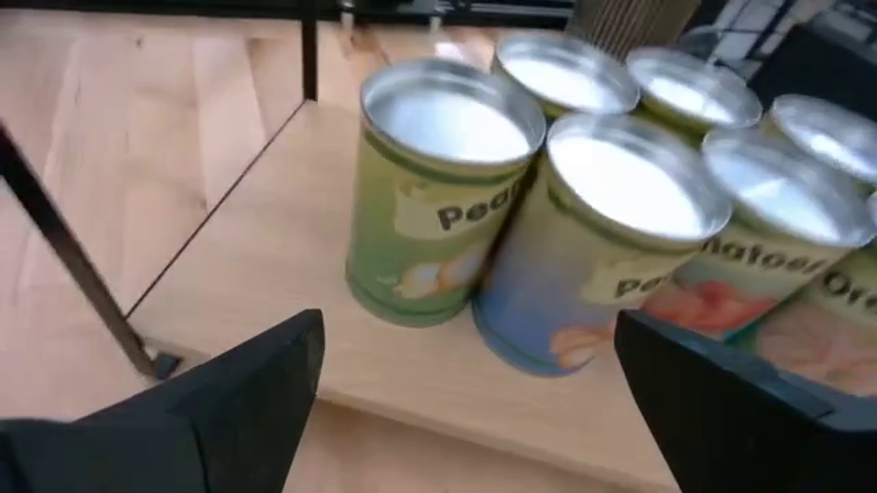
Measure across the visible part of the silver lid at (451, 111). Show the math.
Actual size ~ 6.7 cm
Edges: (360, 91), (545, 132)
Size in pixels = sqrt((545 - 360)**2 + (132 - 91)**2) = 189 px
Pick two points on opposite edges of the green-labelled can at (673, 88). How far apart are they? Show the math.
Actual size ~ 6.4 cm
Edges: (627, 63), (746, 127)
Size in pixels = sqrt((746 - 627)**2 + (127 - 63)**2) = 135 px
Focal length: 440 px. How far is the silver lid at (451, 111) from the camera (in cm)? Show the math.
Depth = focal length * actual size / size in pixels = 440 * 6.7 / 189 = 15.6 cm
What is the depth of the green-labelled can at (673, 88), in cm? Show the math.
Depth = focal length * actual size / size in pixels = 440 * 6.4 / 135 = 20.9 cm
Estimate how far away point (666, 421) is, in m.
0.087
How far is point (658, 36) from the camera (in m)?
0.511
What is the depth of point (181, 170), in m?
0.305
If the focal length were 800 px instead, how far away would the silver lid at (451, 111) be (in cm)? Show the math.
Depth = focal length * actual size / size in pixels = 800 * 6.7 / 189 = 28.4 cm
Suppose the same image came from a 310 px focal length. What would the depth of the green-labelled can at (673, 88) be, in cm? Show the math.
Depth = focal length * actual size / size in pixels = 310 * 6.4 / 135 = 14.7 cm
